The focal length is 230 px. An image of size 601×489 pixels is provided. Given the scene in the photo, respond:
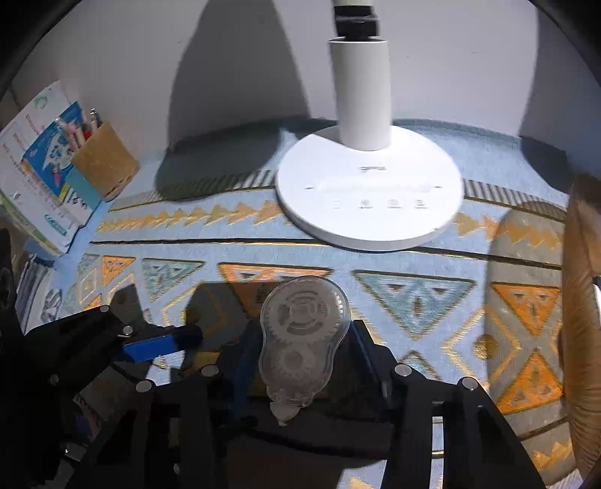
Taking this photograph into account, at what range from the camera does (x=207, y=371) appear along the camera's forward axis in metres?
0.074

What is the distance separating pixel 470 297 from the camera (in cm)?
11.9

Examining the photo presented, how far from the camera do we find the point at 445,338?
0.111 meters

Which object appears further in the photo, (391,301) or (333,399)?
(391,301)

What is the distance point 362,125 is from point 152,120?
1.009ft

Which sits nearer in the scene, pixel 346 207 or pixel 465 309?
pixel 465 309

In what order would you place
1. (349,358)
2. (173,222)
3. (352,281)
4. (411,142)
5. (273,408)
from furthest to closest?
(173,222) → (411,142) → (352,281) → (349,358) → (273,408)

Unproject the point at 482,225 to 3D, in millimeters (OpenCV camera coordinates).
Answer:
(141, -33, 140)

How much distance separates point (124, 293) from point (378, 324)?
0.732 ft

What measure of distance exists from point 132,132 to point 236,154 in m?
0.228

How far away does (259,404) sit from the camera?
0.113m

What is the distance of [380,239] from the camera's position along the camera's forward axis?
0.134m

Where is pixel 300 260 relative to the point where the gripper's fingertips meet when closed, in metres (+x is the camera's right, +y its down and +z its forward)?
(-0.003, -0.041, 0.026)

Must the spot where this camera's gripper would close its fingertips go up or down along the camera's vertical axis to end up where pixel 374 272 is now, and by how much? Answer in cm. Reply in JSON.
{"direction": "up", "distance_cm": 3.3}

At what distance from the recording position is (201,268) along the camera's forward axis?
16.9cm

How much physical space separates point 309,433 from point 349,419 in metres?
0.023

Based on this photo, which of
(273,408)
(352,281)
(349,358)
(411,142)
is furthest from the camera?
(411,142)

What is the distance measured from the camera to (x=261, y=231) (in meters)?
0.175

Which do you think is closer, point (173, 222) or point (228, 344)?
point (228, 344)

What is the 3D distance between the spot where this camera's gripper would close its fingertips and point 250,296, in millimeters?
44

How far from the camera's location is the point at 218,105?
0.228m

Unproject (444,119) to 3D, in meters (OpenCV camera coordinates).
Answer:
(0.159, -0.167, 0.186)

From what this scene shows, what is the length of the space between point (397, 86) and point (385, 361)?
0.819 ft

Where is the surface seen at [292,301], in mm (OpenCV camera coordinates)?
(-5, 19, 123)

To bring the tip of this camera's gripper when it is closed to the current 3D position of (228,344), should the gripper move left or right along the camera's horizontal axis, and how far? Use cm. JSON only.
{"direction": "left", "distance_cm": 4.8}

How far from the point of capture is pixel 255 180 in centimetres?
20.9
